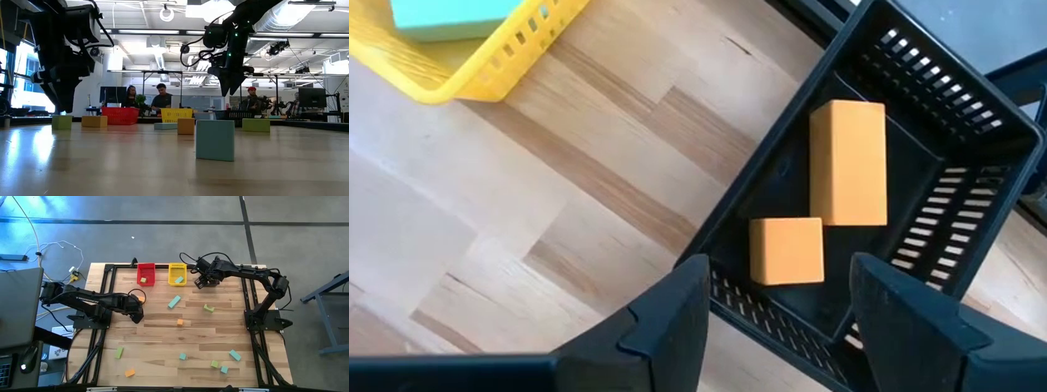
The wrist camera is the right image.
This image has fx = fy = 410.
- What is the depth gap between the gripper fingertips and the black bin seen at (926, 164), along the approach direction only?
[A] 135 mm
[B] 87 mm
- A
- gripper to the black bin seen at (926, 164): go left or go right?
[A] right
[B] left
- A
